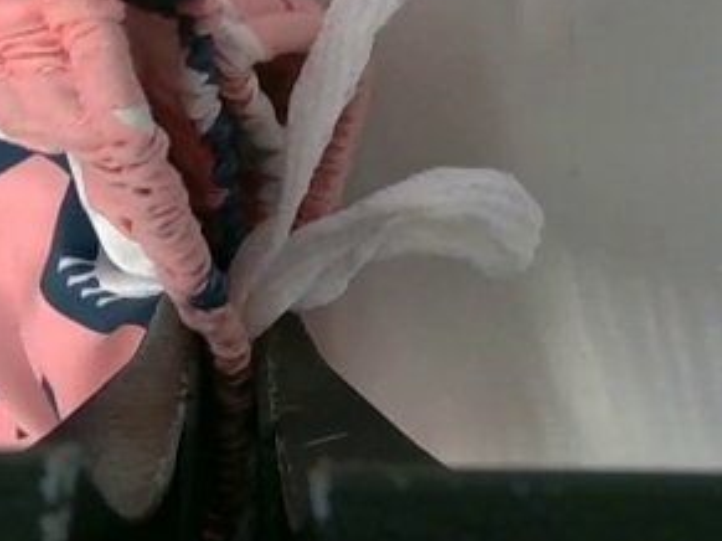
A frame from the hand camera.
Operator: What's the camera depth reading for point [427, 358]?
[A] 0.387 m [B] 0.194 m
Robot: [B] 0.194 m
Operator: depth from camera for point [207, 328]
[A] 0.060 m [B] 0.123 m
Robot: [B] 0.123 m
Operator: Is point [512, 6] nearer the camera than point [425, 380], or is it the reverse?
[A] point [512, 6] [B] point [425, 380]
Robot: [A] point [512, 6]
